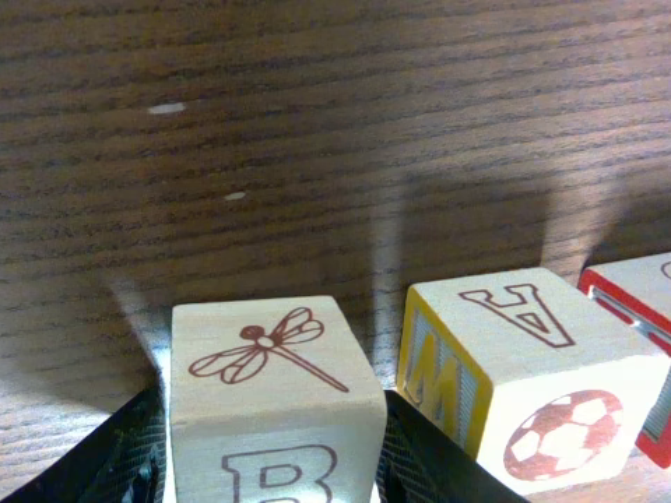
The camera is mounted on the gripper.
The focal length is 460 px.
Query: Quick one: lateral offset from the jaws to the dragonfly block at (276, 397)?
Result: 0.002 m to the right
Query: Quick one: lateral offset from the jaws to the red-faced cube at (652, 288)?
A. 0.075 m to the right B. 0.075 m to the left
Result: A
Query: How much up or down, in tool terms, separates the jaws' aim from the red-faced cube at (652, 288)?
A. 0.028 m up B. 0.028 m down
Result: A
Query: wrist view, fingers at the dragonfly block at (276, 397), up or down?
A. up B. down
Result: A
Query: Could you estimate how far the dragonfly block at (276, 397) is from the camera?
A. 0.067 m B. 0.123 m C. 0.224 m
Result: A
Query: So how far away from us is the red-faced cube at (652, 288) in this picture?
A. 0.174 m B. 0.087 m C. 0.123 m D. 0.062 m
Result: B
